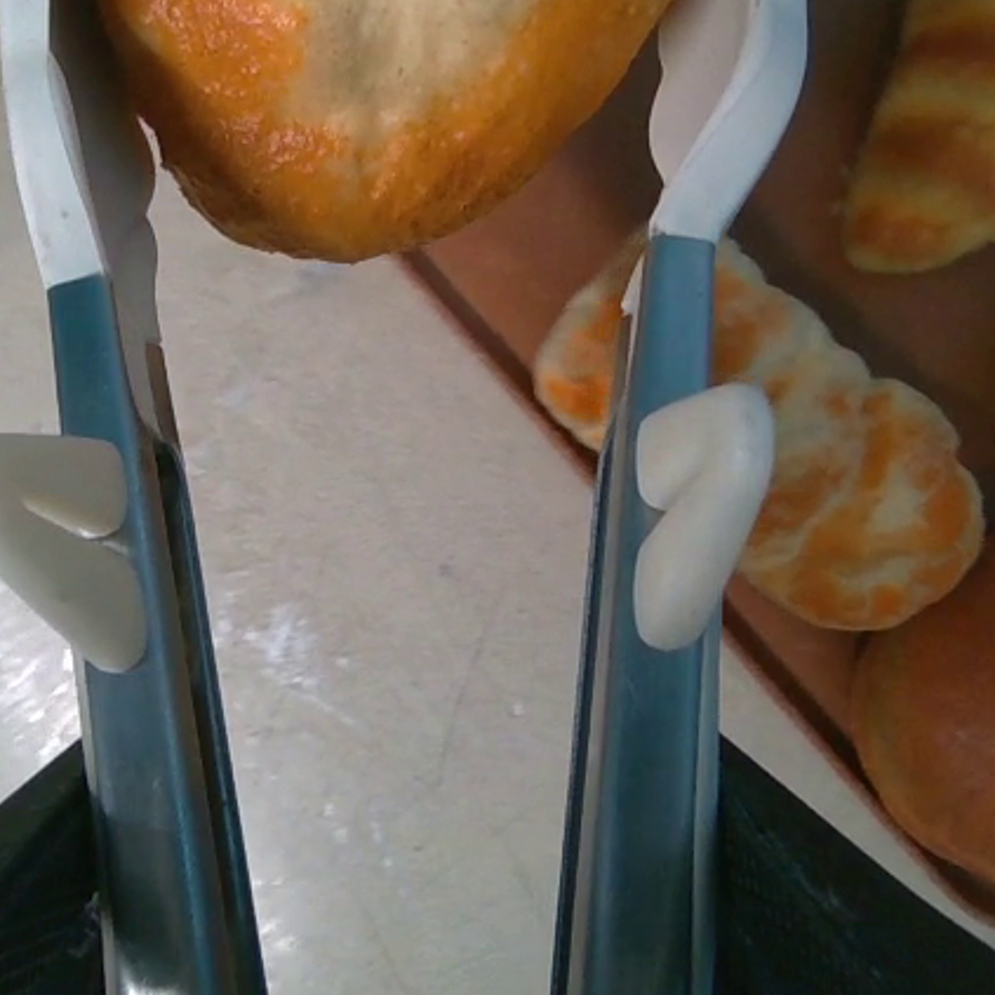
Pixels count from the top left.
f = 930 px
(1) If the gripper stays where it is, which is farther from its fingertips, the tray seen at [913, 311] or the bun seen at [384, 29]?
Solution: The tray.
(2) which direction does the orange roll seen at [855, 476] have to move sideways to be centered in the pic?
Solution: Left.
(3) Would the fingertips move past the orange roll seen at [855, 476] with the gripper advancing 0.086 meters? Reply YES or NO.
Solution: NO.
